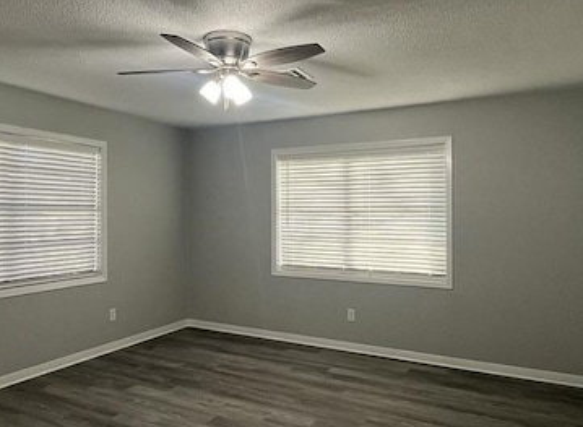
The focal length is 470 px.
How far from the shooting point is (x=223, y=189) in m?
5.65

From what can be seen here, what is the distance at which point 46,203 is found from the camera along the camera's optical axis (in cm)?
426

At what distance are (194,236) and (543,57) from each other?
416 cm

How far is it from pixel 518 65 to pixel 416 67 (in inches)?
27.8

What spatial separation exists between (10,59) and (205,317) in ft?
12.0

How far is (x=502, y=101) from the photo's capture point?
427 cm

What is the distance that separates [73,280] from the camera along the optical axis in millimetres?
4492

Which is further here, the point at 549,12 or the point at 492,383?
the point at 492,383

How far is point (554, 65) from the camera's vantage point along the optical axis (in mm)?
3372

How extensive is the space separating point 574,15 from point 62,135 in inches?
159

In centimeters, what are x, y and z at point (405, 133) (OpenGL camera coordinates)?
(111, 78, -468)

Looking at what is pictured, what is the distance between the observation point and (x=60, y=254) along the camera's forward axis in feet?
14.4

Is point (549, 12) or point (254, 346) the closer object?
point (549, 12)

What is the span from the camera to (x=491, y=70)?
348 centimetres

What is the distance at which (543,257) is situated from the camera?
4.14 metres

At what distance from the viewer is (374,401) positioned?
3.64m

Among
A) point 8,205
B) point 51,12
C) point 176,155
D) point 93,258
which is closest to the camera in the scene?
point 51,12

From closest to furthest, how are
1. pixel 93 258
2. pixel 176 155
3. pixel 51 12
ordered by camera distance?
pixel 51 12, pixel 93 258, pixel 176 155

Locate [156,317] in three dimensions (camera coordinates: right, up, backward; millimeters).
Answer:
(-1587, -1216, -5451)

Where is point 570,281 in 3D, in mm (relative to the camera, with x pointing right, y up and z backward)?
(2326, -569, -4049)

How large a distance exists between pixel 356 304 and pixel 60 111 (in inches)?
136

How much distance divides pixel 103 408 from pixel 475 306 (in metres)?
3.26

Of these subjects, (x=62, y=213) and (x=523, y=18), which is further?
(x=62, y=213)
